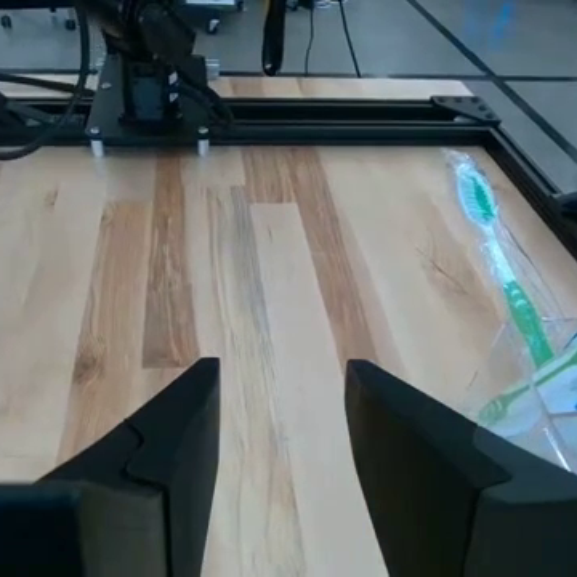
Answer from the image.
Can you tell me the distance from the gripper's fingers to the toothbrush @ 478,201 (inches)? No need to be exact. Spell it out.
Seven inches

